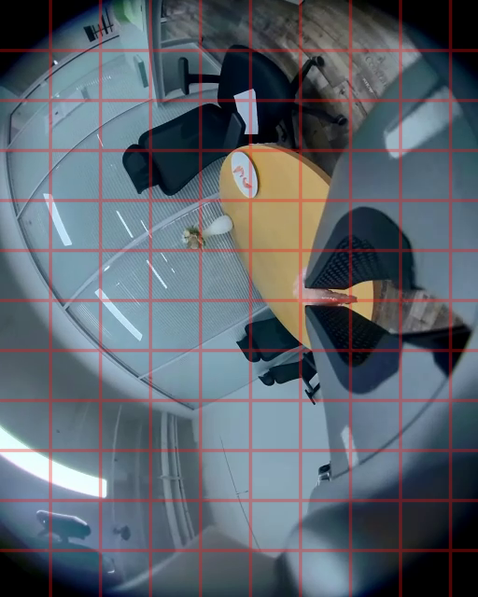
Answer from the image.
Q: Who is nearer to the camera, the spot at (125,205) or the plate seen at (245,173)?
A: plate seen at (245,173)
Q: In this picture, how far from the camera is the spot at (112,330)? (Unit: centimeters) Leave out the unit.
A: 103.2
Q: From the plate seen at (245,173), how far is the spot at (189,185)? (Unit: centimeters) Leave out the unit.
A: 68.2
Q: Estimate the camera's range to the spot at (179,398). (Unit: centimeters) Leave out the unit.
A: 165.6
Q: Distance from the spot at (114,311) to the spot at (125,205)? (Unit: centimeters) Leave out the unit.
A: 84.3
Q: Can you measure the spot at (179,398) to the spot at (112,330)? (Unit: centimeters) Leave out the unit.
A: 133.4
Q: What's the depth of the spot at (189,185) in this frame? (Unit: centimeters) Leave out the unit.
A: 79.6
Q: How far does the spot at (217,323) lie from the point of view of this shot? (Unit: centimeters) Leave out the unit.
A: 133.1
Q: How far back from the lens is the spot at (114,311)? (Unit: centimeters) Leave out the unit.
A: 97.8
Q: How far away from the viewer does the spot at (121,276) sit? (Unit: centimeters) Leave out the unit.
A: 90.2
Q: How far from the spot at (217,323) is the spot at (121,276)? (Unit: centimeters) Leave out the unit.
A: 92.2
